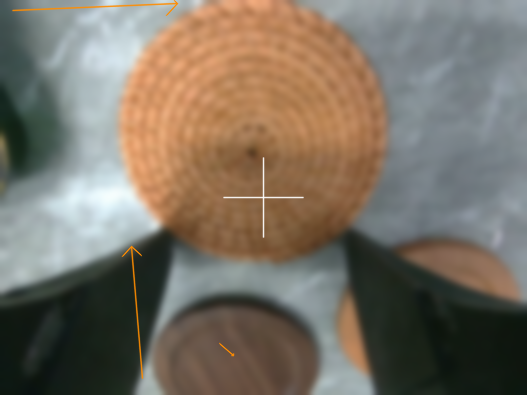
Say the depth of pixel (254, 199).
13.8 centimeters.
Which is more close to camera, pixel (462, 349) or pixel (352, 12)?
Pixel (462, 349).
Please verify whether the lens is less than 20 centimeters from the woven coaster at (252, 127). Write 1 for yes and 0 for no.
1
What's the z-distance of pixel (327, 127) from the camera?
12.6 centimeters.
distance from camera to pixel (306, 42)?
11.5 centimeters.
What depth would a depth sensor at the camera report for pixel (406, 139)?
13.4 centimeters.
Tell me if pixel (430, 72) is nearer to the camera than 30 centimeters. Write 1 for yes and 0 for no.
1
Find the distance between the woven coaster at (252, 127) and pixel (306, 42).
3.6 centimeters.
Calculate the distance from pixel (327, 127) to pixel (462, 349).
8.9 centimeters.
